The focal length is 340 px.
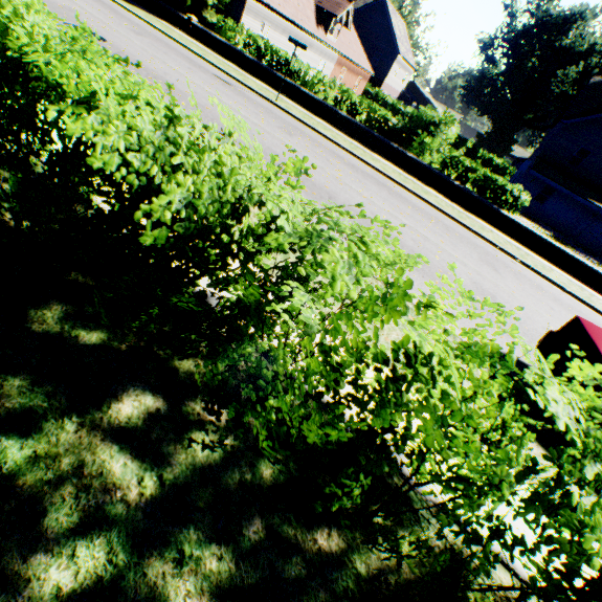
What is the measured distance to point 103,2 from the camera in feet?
50.1

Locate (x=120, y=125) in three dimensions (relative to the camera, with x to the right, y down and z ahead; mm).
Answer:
(-1010, -987, 1828)

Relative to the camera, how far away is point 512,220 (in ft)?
49.1

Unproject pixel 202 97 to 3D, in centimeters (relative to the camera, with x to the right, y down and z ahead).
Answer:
(-304, -627, 1010)

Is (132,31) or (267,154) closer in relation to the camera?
(267,154)

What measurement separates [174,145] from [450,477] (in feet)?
7.71

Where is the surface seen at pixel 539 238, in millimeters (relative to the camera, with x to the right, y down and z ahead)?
(10360, -2753, 14767)

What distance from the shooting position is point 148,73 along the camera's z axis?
372 inches

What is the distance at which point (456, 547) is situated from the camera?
2.73m

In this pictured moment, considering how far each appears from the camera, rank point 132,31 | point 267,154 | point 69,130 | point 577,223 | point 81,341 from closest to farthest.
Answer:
point 69,130
point 81,341
point 267,154
point 132,31
point 577,223

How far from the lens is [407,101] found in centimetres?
5894

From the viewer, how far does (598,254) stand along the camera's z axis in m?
29.1

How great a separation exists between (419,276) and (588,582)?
585 cm

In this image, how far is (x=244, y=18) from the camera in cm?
2149

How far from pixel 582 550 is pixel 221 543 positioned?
6.06 ft

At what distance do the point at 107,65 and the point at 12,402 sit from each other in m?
2.84

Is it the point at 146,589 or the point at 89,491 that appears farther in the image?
the point at 89,491

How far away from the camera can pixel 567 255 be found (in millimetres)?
14531

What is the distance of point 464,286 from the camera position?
7.76 metres

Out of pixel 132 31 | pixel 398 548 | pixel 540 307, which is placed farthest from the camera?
pixel 132 31

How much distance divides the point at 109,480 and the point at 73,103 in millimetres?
2320

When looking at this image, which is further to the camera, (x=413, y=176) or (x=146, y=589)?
(x=413, y=176)

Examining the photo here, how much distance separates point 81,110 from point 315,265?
1811 millimetres
